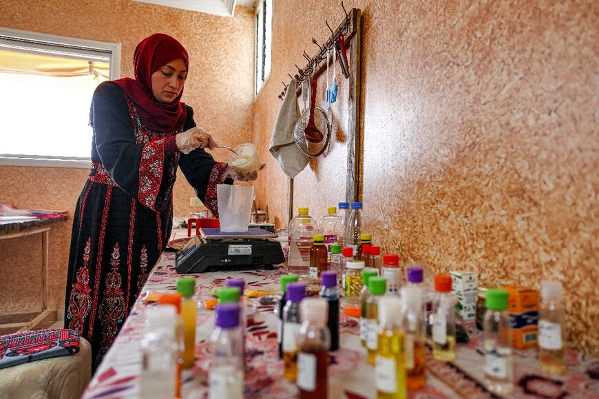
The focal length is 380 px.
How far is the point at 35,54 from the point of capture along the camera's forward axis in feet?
11.9

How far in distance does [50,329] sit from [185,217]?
255 centimetres

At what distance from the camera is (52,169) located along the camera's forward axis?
11.8 ft

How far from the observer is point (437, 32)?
3.40 feet

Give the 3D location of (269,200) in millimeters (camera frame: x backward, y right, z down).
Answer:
(-3531, -280, 13)

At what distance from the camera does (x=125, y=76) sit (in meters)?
3.86

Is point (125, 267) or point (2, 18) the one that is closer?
point (125, 267)

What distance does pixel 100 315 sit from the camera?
61.1 inches

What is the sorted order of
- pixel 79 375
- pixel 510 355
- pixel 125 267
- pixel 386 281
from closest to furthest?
1. pixel 510 355
2. pixel 386 281
3. pixel 79 375
4. pixel 125 267

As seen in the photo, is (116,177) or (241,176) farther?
(241,176)

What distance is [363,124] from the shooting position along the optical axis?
59.6 inches

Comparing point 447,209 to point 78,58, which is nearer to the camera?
point 447,209

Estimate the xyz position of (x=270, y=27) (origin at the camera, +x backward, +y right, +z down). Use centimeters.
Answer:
(-374, -29, -170)

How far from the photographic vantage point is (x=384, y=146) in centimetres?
133

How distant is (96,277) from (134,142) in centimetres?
58

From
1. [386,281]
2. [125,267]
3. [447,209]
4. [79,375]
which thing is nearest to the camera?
[386,281]

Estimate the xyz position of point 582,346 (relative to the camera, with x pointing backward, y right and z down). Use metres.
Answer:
(-0.65, 0.49, 0.25)

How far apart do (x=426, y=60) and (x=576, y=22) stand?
0.45 m

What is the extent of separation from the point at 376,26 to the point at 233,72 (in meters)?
3.16

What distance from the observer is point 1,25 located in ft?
11.6

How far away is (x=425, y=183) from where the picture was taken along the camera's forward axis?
1083 mm

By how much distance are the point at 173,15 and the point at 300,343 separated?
436 cm

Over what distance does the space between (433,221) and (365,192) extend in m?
0.46
